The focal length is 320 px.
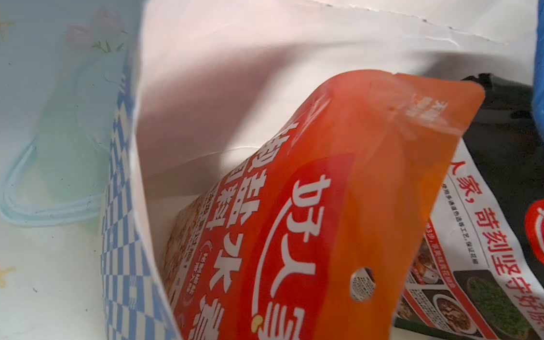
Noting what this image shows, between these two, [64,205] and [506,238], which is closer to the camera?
[506,238]

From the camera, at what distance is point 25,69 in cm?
28.4

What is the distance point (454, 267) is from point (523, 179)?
2.42 inches

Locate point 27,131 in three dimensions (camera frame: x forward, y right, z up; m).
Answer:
(0.273, -0.223, 0.033)

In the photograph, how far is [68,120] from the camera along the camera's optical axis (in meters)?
0.291

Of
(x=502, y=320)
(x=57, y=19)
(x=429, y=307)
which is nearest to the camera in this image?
(x=502, y=320)

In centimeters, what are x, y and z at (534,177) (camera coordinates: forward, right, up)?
(17.7, 12.6, -0.5)

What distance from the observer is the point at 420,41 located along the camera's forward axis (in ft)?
0.611

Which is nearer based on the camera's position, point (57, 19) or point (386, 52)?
point (386, 52)

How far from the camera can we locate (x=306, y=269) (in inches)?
3.27

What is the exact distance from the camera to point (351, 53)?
0.189 metres

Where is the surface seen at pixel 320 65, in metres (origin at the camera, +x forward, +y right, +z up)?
(0.198, 0.026, 0.054)

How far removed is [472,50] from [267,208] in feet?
0.516

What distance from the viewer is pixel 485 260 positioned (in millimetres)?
196

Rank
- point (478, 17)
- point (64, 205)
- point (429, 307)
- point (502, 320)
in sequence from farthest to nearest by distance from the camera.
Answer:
point (64, 205) → point (429, 307) → point (502, 320) → point (478, 17)

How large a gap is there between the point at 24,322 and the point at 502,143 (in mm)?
356

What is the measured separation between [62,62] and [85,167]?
99 millimetres

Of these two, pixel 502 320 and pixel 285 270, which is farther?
pixel 502 320

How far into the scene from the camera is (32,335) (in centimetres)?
24.1

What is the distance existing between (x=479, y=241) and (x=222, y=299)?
0.523ft

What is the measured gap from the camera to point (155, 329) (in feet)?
0.249

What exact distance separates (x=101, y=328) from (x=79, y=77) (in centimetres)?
22.4

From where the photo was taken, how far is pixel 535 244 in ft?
0.585
